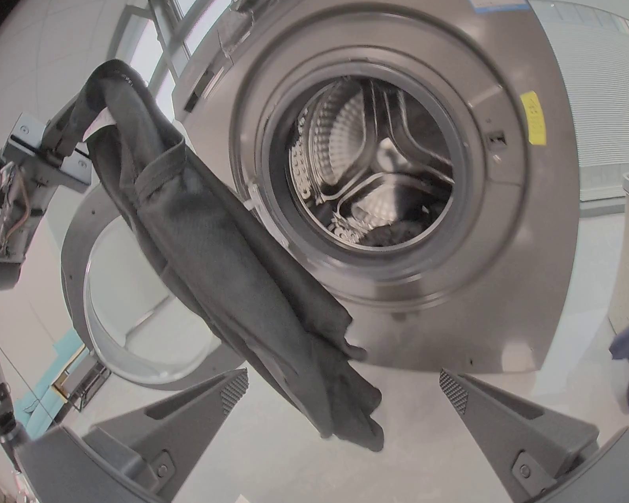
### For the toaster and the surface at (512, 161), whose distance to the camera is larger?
Not in the image

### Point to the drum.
(390, 233)

